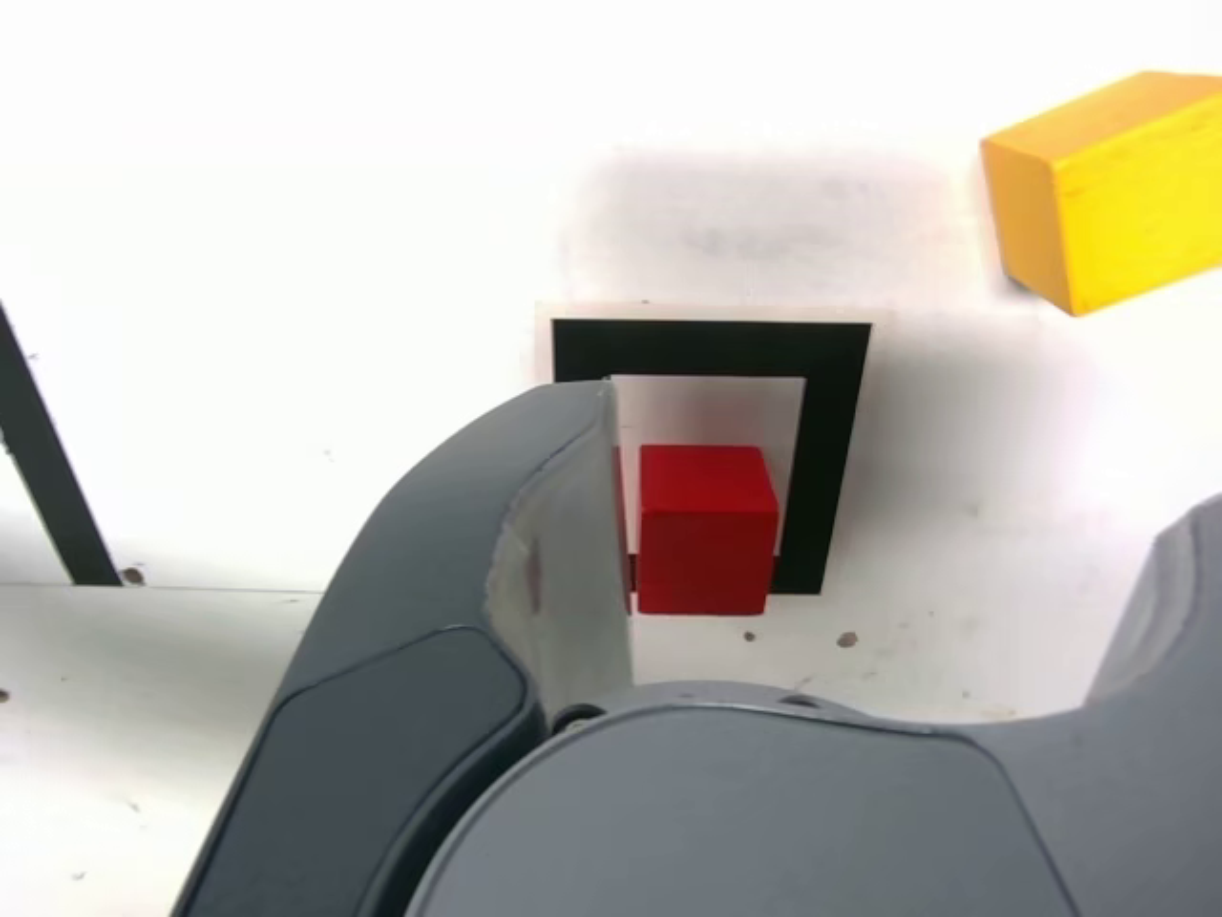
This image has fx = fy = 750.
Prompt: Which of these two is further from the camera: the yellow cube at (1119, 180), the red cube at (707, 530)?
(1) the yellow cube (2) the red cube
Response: (2) the red cube

